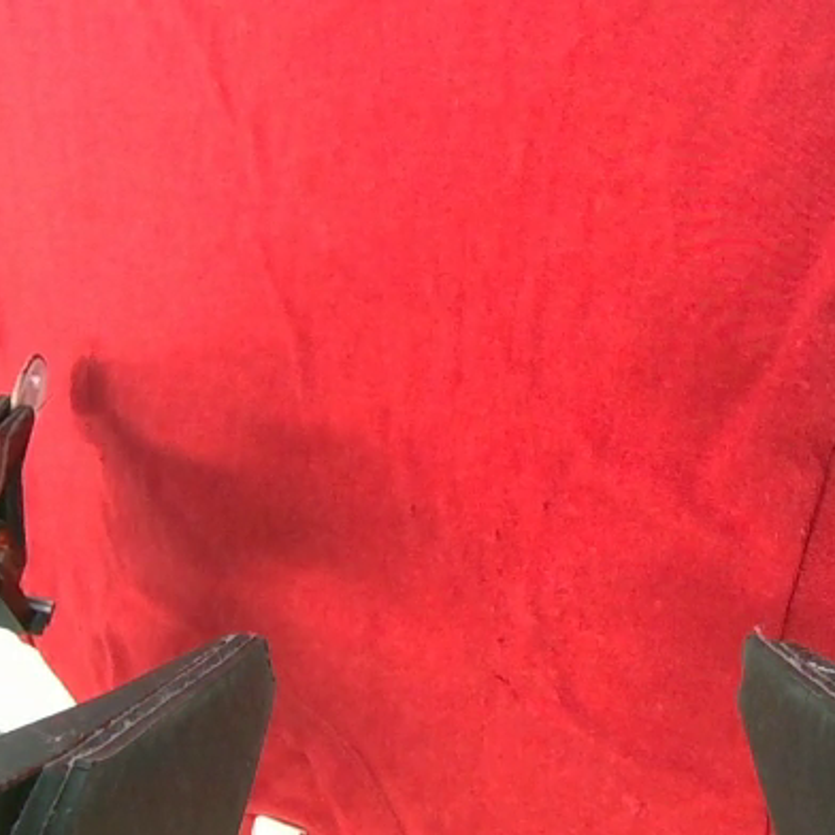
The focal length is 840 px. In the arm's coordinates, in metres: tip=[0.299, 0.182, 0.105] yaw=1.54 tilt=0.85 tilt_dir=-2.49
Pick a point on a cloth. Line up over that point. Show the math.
Cloth: at (456, 320)
Where the gripper would land: (707, 505)
Error right in the picture ≈ -0.089 m
Error up in the picture ≈ 0.047 m
Picture right, in the arm's axes = (cos(yaw), sin(yaw)) = (cos(1.54), sin(1.54)) = (0.031, 1.000)
Picture up, in the arm's axes = (-sin(yaw), cos(yaw)) = (-1.000, 0.031)
Move = error right × picture right + error up × picture up = -0.089 × (0.031, 1.000) + 0.047 × (-1.000, 0.031) = (-0.050, -0.088) m
Target = tip + move = (0.299, 0.182) + (-0.050, -0.088) = (0.249, 0.094) m
Distance to move = √((-0.050)² + (-0.088)²) = 0.101 m
Lined up before moving (within 0.02 m)? 0.101 ≥ 0.02, so no
